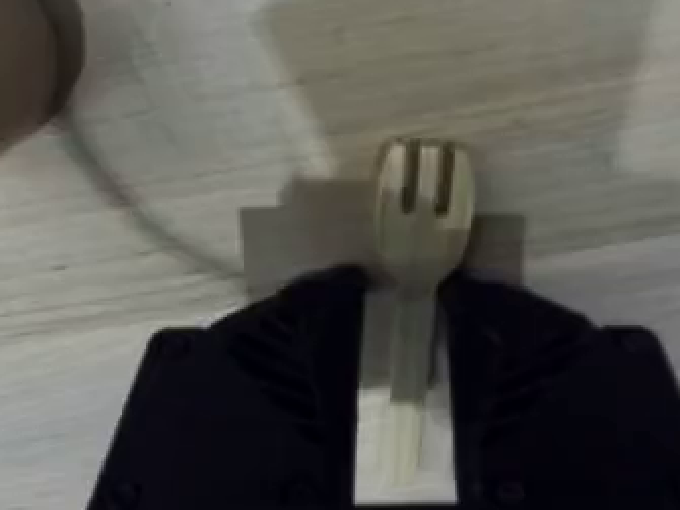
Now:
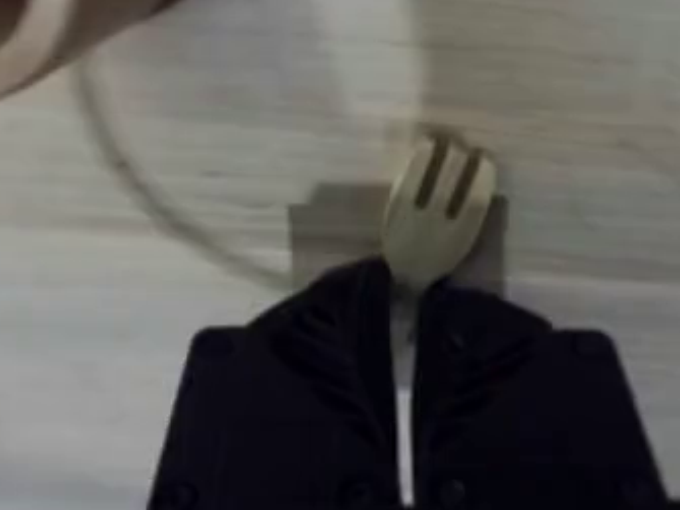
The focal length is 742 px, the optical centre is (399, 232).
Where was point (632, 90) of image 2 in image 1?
[514, 71]
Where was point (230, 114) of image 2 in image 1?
[144, 194]
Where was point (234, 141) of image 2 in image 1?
[156, 217]
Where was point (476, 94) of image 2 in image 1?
[366, 114]
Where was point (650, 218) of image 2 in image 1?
[574, 188]
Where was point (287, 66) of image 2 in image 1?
[181, 134]
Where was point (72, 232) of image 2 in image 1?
[35, 340]
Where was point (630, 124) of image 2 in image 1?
[524, 104]
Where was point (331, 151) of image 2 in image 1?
[249, 203]
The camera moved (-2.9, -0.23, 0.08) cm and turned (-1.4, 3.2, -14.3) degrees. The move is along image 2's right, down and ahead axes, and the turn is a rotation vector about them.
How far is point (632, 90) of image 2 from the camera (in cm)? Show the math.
Same point in image 1: (514, 71)
Lens distortion: small
With the camera's turn undone = (514, 71) rotated by (1.4, -3.2, 14.3) degrees = (511, 82)
Disparity in x = 511 - 632 = -121 px
Pixels from centre = 511 - 399 = 112 px
Depth = (focal length * move right - pixels from centre * move ahead) / disparity = (742 * (-2.9) - 112 * 0.08) / (-121) = (-2151.8 - 8.96) / (-121) = -2160.76 / (-121) = 17.9 cm
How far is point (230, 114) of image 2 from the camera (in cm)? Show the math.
Same point in image 1: (144, 194)
Lens distortion: small
With the camera's turn undone = (144, 194) rotated by (1.4, -3.2, 14.3) degrees = (117, 106)
Disparity in x = 117 - 230 = -113 px
Pixels from centre = 117 - 399 = -282 px
Depth = (focal length * move right - pixels from centre * move ahead) / disparity = (742 * (-2.9) - (-282) * 0.08) / (-113) = (-2151.8 - (-22.56)) / (-113) = -2129.24 / (-113) = 18.8 cm
